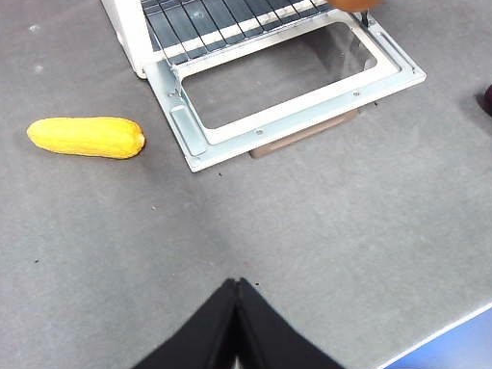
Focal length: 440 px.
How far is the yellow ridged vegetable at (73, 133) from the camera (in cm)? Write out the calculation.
True size ≈ 13.8 cm
Opposite edges: (27, 129), (145, 140)
Size in pixels = √((145 - 27)² + (140 - 129)²) = 119 px
Distance from the camera = focal length · true size / size in pixels = 440 · 13.8 / 119 = 51.0 cm
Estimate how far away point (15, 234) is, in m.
0.48
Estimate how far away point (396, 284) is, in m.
0.45
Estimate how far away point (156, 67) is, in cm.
52.7
